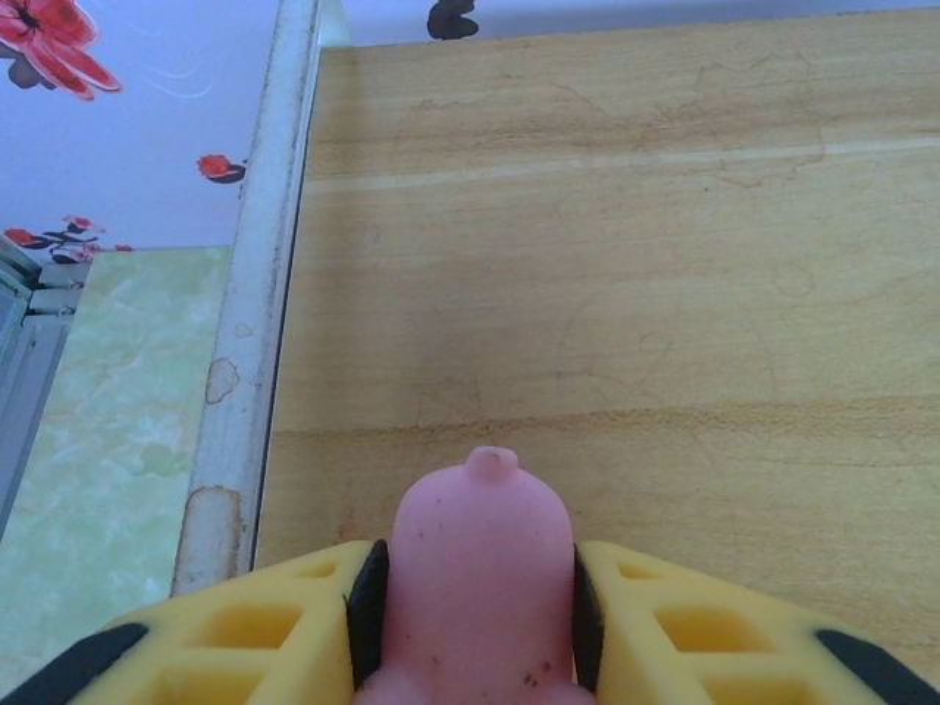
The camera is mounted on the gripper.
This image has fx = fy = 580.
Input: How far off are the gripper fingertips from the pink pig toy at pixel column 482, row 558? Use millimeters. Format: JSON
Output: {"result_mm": 13}
